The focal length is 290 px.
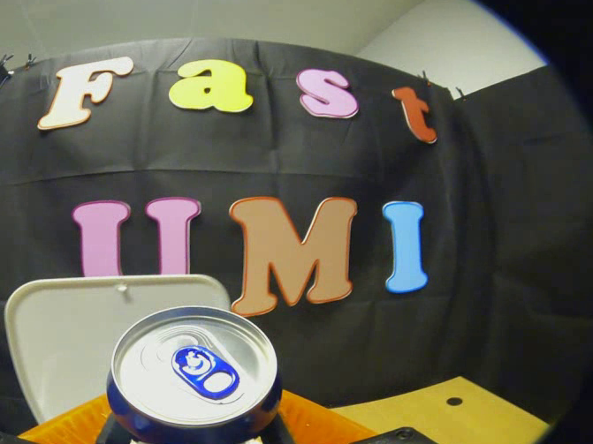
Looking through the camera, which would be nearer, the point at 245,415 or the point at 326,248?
the point at 245,415

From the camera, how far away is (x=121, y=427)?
69 millimetres

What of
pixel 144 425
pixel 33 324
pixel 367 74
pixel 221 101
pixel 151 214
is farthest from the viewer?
pixel 367 74

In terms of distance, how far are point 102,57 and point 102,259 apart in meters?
0.76

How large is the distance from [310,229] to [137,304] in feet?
1.70

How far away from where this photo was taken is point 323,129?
0.74m

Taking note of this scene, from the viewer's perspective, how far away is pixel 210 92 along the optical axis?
66.2 centimetres

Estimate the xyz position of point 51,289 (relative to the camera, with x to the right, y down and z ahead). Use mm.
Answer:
(-159, 49, 127)

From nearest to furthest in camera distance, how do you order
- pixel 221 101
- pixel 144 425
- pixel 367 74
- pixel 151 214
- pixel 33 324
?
pixel 144 425, pixel 33 324, pixel 151 214, pixel 221 101, pixel 367 74

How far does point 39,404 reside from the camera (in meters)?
0.10

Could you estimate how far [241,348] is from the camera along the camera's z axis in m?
0.09

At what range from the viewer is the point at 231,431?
0.07 metres

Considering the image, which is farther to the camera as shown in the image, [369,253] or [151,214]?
[369,253]

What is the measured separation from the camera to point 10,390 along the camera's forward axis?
0.966ft

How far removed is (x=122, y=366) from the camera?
0.229 ft

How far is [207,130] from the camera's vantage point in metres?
0.63

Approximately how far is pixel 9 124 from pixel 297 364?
1115 mm

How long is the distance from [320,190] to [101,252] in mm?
539

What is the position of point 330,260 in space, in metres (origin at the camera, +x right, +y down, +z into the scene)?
(0.084, 0.103, 0.675)

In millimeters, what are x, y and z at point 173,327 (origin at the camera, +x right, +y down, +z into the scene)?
(-44, 45, 90)

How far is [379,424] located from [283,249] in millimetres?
603

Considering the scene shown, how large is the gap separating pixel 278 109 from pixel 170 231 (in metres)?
0.47
